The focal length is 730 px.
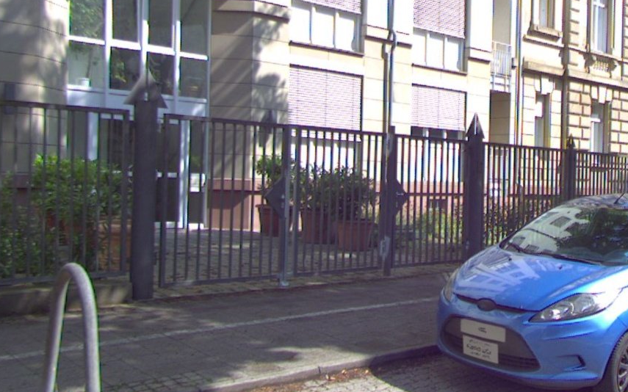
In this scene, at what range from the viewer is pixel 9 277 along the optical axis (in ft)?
24.7

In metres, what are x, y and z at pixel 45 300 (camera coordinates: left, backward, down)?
(2.55, -7.44, 0.97)

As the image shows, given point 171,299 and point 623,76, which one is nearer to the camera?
point 171,299

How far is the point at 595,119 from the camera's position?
23692 mm

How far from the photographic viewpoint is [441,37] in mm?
19264

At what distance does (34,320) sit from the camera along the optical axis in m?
7.03

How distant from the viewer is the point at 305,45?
1643cm

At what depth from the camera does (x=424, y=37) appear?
18909 millimetres

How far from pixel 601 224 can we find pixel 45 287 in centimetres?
553

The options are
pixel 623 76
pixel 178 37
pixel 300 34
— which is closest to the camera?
pixel 178 37

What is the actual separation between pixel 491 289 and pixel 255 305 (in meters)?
3.13

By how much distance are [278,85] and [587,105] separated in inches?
464

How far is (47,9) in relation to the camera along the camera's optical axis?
13419mm

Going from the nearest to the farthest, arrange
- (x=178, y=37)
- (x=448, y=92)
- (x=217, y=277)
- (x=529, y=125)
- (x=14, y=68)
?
1. (x=217, y=277)
2. (x=14, y=68)
3. (x=178, y=37)
4. (x=448, y=92)
5. (x=529, y=125)

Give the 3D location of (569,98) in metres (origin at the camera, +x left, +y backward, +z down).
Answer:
(-8.12, -22.35, -2.99)

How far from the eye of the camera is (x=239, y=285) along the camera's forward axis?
29.6 feet

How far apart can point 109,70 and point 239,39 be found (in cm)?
366

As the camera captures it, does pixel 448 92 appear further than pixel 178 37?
Yes

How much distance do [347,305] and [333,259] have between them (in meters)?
3.50

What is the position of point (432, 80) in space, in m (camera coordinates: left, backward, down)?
(-3.13, -18.84, -2.91)

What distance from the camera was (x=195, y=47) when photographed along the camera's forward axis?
17670 mm

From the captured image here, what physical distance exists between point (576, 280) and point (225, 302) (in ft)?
13.2

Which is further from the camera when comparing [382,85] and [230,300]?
[382,85]
